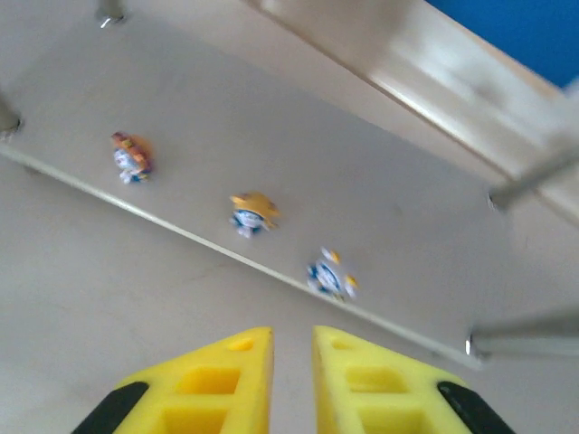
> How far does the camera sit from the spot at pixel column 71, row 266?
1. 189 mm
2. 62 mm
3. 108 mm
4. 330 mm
4. 330 mm
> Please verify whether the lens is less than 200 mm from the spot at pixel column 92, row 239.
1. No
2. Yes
1. No
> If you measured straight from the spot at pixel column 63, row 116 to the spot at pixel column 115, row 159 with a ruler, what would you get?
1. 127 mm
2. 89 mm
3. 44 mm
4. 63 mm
4. 63 mm
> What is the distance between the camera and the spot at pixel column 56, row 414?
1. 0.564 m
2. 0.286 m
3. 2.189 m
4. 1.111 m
2. 0.286 m
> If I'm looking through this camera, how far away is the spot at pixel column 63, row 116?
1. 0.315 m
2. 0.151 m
1. 0.315 m
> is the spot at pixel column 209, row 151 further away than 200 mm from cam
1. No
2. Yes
2. Yes
